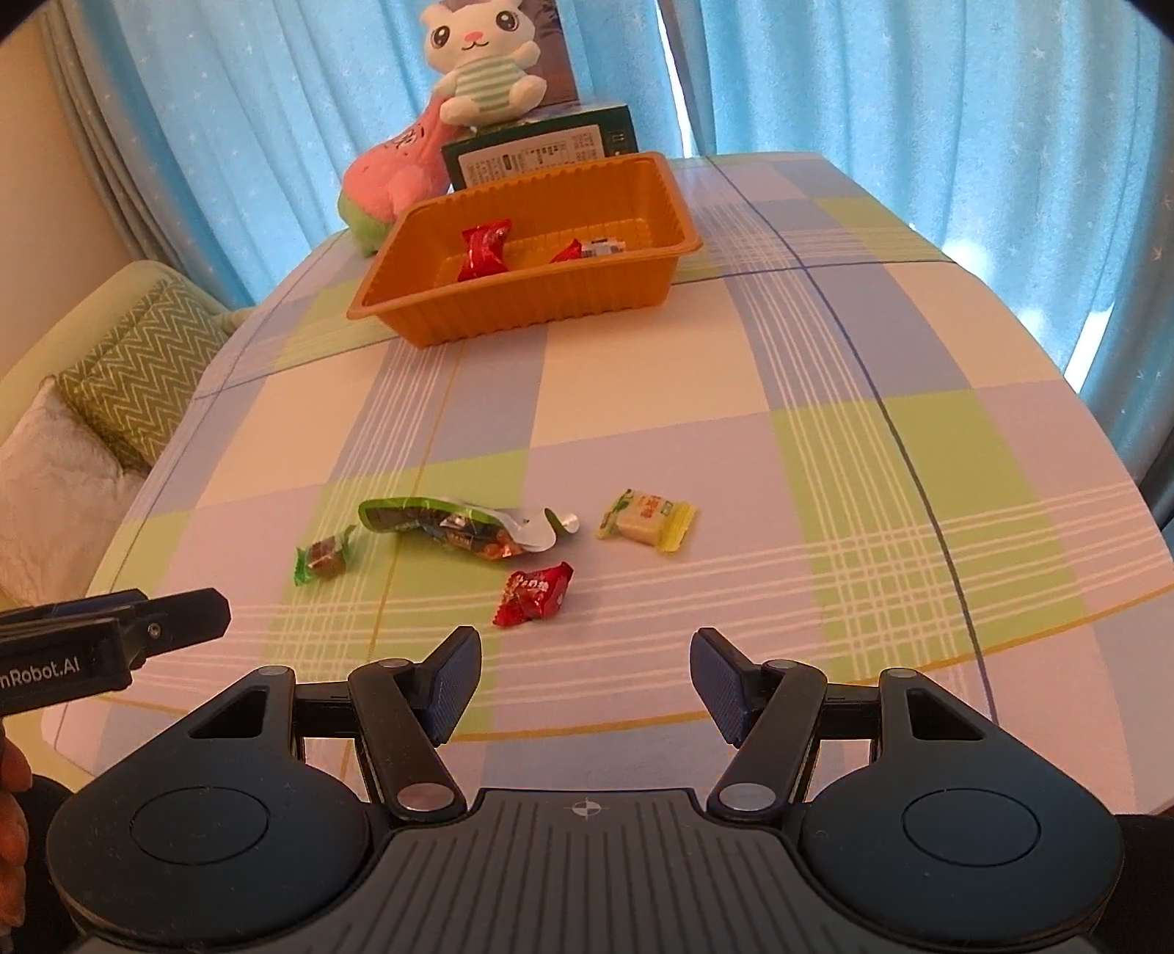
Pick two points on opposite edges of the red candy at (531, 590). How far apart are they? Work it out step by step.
Real size: about 2.2 cm
Edges: (528, 571), (537, 619)
Size in pixels = sqrt((537 - 528)^2 + (619 - 571)^2) = 49 px
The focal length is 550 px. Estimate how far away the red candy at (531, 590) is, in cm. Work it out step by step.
Distance from the camera = focal length * real size / size in pixels = 550 * 2.2 / 49 = 24.7 cm
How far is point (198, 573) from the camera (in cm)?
32.4
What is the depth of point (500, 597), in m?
0.267
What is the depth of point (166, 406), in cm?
93.8
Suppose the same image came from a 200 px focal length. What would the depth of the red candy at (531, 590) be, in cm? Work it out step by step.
Distance from the camera = focal length * real size / size in pixels = 200 * 2.2 / 49 = 9.0 cm
